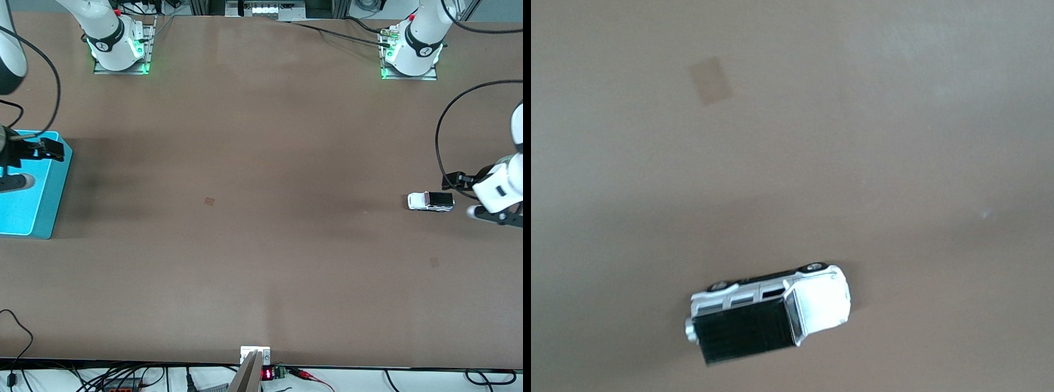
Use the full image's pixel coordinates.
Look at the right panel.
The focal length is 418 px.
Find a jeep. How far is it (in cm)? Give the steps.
Pixel: (768, 316)
Endpoints: (686, 329), (850, 295)
Size in the image = √((850 − 686)² + (329 − 295)²) = 167 px
Actual size ≈ 13.3 cm
Depth = focal length × actual size / size in the image = 418 × 13.3 / 167 = 33.3 cm
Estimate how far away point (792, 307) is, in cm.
32.0
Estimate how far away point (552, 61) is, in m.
0.294
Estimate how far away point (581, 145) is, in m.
0.311
